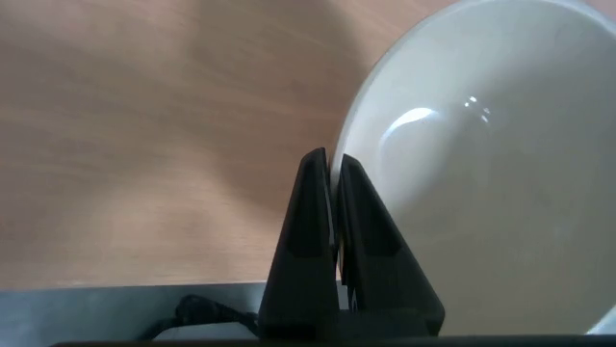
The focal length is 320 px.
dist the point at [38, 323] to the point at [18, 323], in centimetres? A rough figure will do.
3 cm

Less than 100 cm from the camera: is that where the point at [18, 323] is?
yes

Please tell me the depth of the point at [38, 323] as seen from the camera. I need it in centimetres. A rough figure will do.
66 cm

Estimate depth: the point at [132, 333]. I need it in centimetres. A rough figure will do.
75 cm

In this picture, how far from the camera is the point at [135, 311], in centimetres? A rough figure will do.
76 cm

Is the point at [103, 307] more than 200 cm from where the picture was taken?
no

